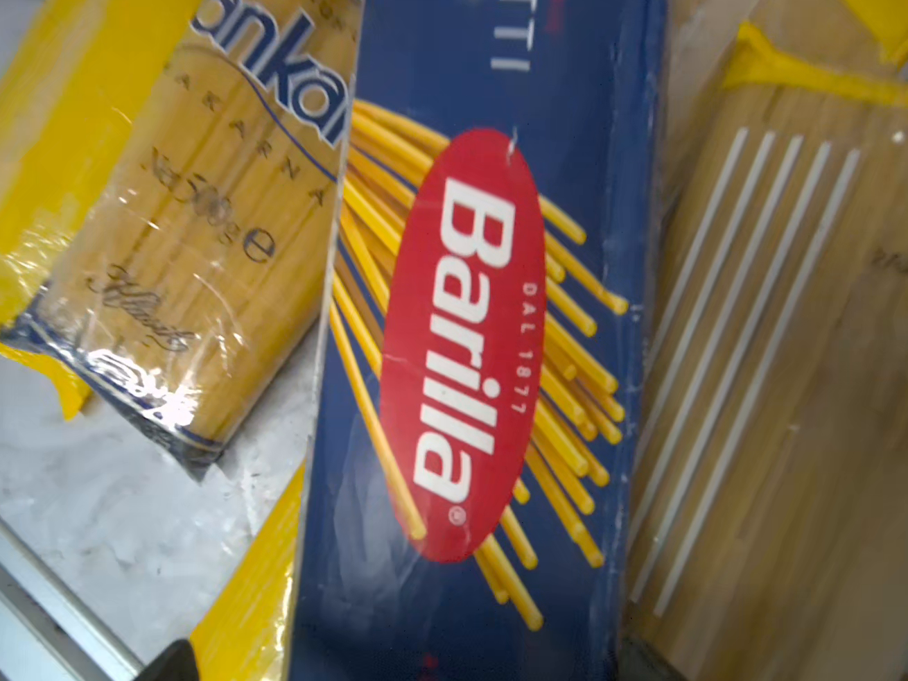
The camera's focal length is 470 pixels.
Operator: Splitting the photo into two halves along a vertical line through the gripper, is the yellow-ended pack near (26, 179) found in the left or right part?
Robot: Left.
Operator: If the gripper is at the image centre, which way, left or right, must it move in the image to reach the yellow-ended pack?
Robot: Left.
